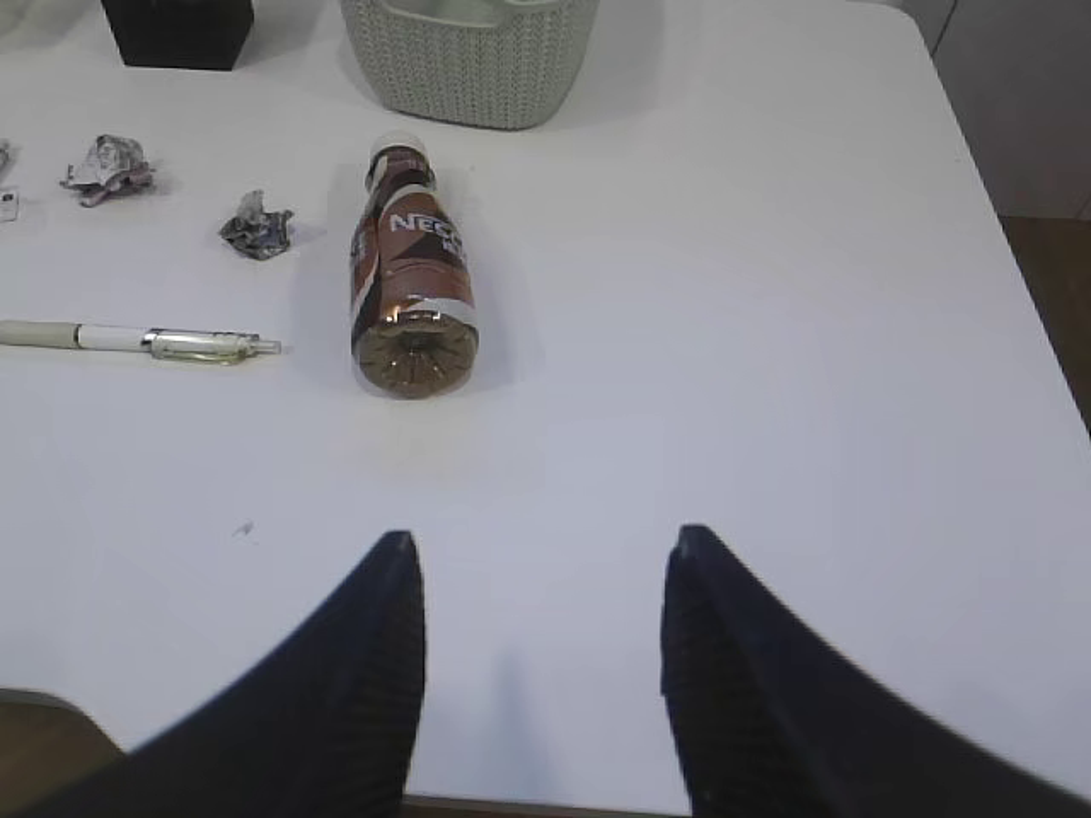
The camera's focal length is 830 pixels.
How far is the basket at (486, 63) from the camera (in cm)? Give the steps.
Actual size ~ 13.5 cm
Edge pixels: (360, 64), (578, 64)
Size in the image = 578 - 360 = 218 px
Distance from the camera = focal length * actual size / size in the image = 830 * 13.5 / 218 = 51.4 cm
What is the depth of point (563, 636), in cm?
33.7
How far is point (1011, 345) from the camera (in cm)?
44.8
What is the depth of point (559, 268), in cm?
46.6
